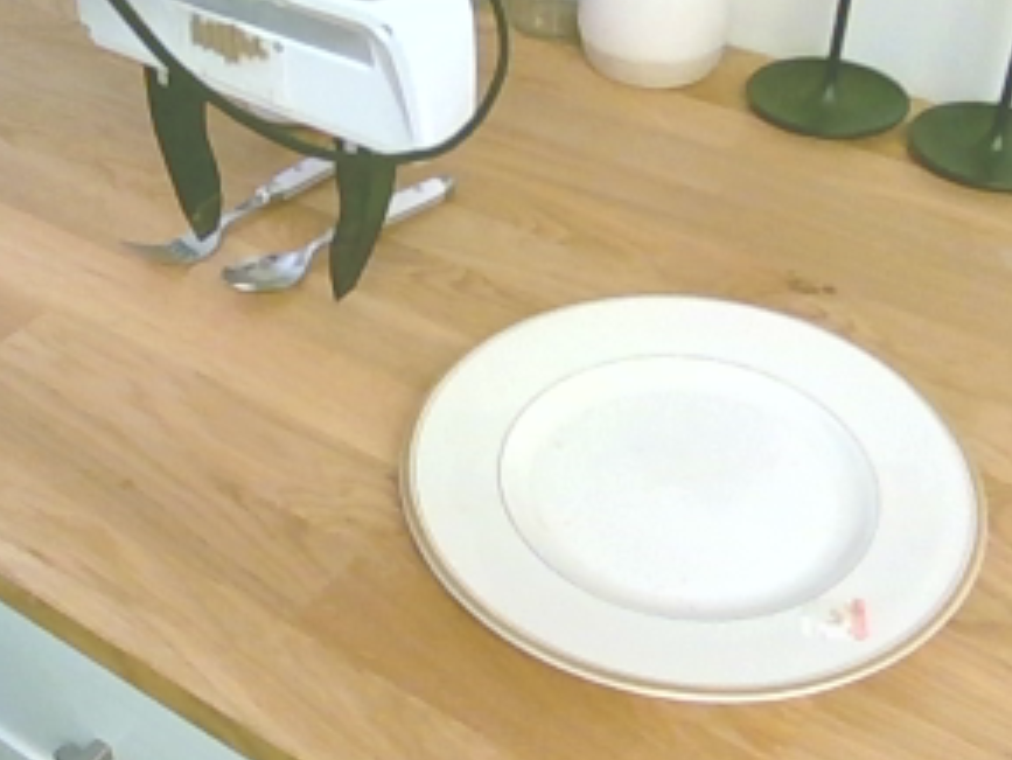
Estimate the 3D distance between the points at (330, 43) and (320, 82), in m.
0.020
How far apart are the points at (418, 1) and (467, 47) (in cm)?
3.6
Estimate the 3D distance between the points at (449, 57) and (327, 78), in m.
0.056
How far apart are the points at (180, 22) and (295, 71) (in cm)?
6.4
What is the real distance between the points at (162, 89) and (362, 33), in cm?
13.6
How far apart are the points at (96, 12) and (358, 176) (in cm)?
14.8
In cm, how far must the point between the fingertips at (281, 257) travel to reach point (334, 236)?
5.6
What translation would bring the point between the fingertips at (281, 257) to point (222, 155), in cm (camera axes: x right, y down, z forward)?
-2.9, -5.0, -0.4
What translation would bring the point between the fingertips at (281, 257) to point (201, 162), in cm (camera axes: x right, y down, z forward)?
-3.7, -4.5, -1.6
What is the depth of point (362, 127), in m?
0.579
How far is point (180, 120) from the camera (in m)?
0.651
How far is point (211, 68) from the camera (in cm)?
60.9
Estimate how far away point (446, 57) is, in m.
0.551
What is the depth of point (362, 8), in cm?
53.3
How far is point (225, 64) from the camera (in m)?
0.603
